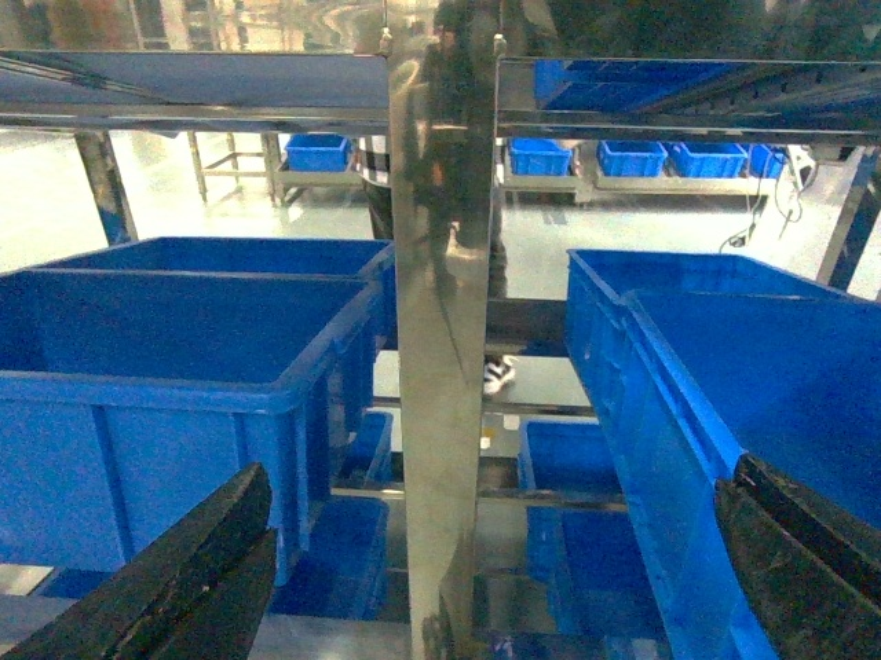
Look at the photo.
distance, fingertips to the shelf post at (441, 345) (m): 0.137
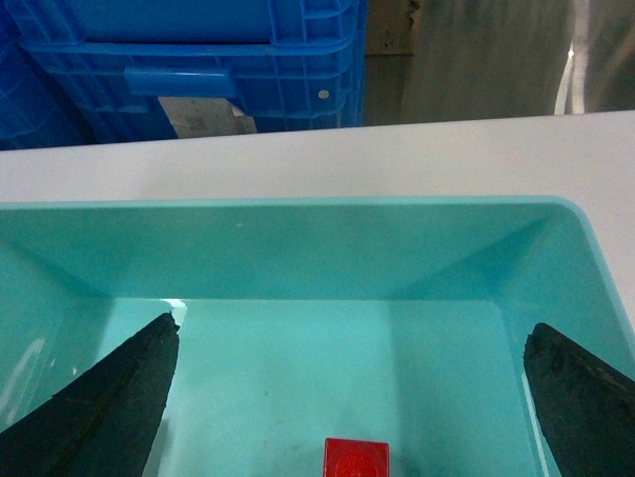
distance, fingertips to the red block at (356, 458) (m): 0.108
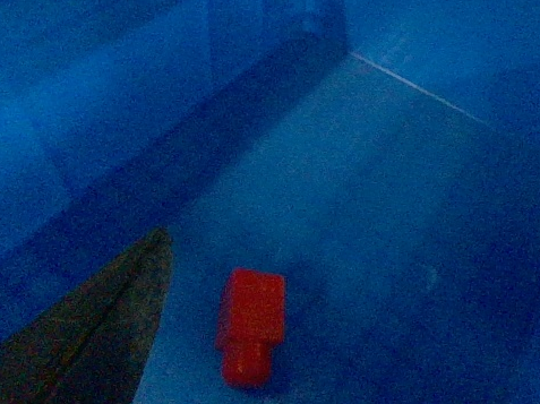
distance, fingertips to the block at (251, 325) (m): 0.168
